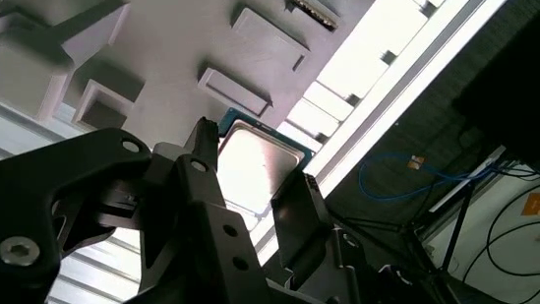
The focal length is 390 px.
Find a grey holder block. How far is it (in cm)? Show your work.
Pixel: (215, 83)
Opposite edges: (201, 75), (263, 112)
Size in pixels = sqrt((263 - 201)^2 + (112 - 75)^2) = 72 px
Real size: about 5.5 cm
Distance = focal length * real size / size in pixels = 390 * 5.5 / 72 = 29.8 cm
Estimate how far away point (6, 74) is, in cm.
15.6
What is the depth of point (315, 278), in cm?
11.3
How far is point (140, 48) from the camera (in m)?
0.28
